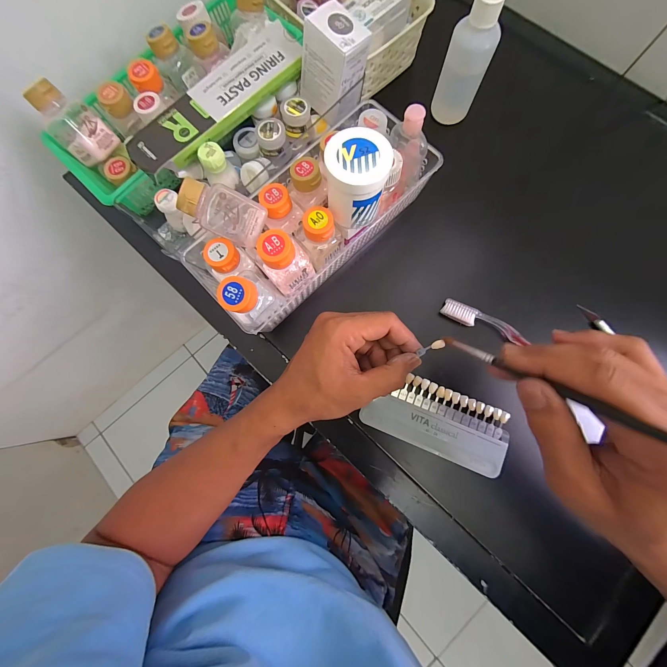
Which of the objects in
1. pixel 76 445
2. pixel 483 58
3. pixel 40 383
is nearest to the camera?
pixel 483 58

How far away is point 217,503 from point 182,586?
80 millimetres

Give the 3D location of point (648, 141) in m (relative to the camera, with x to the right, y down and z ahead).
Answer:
(0.450, -0.274, 0.402)

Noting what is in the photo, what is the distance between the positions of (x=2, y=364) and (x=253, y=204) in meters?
0.679

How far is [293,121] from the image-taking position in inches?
12.24

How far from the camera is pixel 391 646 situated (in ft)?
0.708

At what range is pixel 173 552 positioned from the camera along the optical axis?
0.282 meters

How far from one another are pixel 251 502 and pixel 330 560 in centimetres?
12.0

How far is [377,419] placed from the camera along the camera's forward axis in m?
0.295

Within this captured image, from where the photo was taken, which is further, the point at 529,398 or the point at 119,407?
the point at 119,407

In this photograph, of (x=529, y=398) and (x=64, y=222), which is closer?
(x=529, y=398)

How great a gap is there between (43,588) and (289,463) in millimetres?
263

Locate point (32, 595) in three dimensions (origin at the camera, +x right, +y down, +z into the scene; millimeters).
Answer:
(-217, 189, 203)

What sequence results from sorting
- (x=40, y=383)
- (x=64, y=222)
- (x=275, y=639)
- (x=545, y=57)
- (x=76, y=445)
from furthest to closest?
(x=76, y=445), (x=40, y=383), (x=64, y=222), (x=545, y=57), (x=275, y=639)

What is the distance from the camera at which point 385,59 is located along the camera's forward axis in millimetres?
341

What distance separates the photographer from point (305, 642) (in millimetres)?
234

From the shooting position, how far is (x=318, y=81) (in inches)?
12.03

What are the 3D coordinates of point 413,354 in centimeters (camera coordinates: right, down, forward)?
(7.3, 1.9, 25.4)

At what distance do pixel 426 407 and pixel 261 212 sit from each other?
0.833ft

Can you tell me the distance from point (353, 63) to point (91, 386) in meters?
0.993

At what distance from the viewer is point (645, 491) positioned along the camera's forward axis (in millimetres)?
142

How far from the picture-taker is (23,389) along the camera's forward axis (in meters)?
0.644

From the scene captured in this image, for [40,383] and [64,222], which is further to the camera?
[40,383]
